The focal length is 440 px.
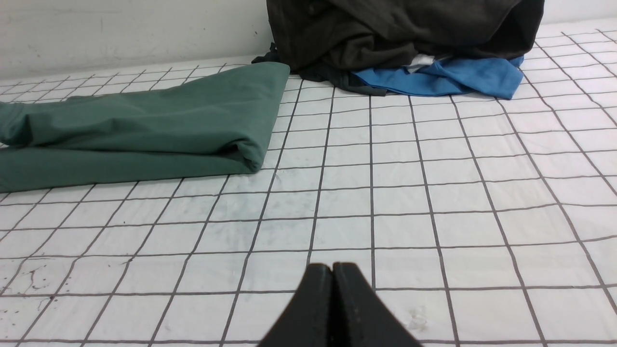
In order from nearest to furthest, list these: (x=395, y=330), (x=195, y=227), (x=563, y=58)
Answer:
(x=395, y=330), (x=195, y=227), (x=563, y=58)

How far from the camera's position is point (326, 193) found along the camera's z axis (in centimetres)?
39.3

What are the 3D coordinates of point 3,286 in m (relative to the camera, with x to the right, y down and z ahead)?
(-0.246, 0.082, 0.342)

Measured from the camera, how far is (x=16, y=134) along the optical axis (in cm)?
45.4

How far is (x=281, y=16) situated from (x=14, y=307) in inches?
18.41

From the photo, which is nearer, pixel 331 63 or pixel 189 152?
pixel 189 152

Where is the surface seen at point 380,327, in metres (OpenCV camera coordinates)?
(0.012, 0.027, 0.082)

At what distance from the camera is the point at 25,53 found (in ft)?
2.55

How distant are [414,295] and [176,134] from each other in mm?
273

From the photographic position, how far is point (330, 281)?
0.10 meters

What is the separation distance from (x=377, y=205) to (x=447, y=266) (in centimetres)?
8.6

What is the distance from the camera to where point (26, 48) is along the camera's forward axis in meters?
0.77

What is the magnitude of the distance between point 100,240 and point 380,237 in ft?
0.78

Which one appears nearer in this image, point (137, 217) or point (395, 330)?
point (395, 330)

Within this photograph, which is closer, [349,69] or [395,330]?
[395,330]

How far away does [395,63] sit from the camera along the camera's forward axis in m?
0.56

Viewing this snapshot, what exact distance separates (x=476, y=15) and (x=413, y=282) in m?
0.36

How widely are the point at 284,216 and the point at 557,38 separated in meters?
0.51

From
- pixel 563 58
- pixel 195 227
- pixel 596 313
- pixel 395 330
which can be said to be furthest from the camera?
pixel 563 58

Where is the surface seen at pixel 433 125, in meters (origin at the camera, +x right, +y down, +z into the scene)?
(0.125, -0.061, 0.473)

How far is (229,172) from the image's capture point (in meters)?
0.44

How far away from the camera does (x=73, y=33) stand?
29.65 inches

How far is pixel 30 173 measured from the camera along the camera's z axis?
17.59 inches
